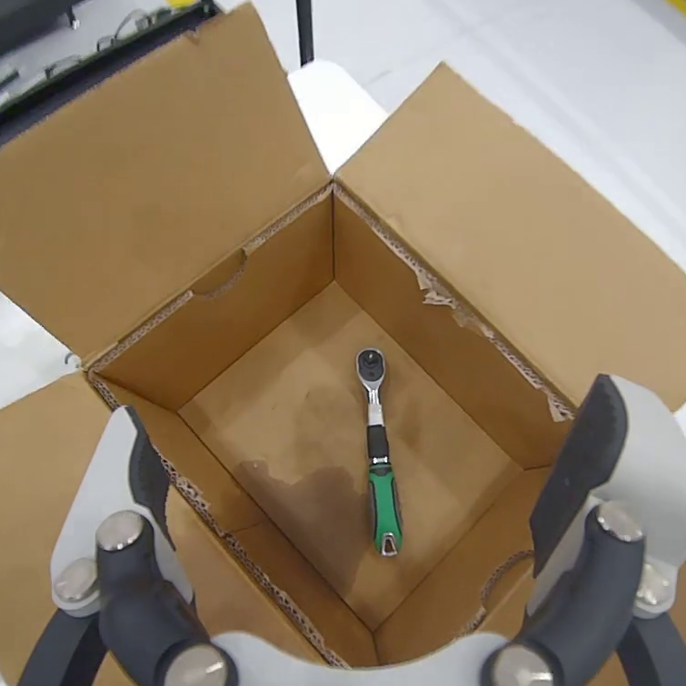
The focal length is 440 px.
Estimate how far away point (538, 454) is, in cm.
40.0
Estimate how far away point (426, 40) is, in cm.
136.5
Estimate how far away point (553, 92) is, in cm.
136.2
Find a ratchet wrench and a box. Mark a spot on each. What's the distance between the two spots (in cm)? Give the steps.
Ratchet wrench: at (381, 463), depth ≈ 41.8 cm
Box: at (83, 200), depth ≈ 25.1 cm
Difference across the image ≈ 26.0 cm
Depth difference = 41.8 - 25.1 = 16.7 cm
Straight-line distance = √(difference across the image² + depth difference²) = √(26.0² + 16.7²) = 30.9 cm
